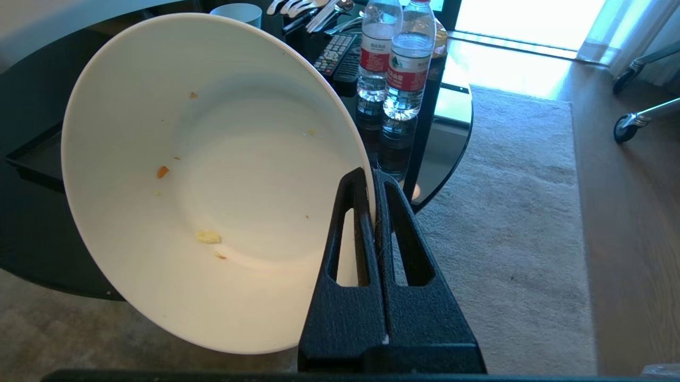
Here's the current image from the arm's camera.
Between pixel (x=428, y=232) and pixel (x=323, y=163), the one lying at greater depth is pixel (x=428, y=232).
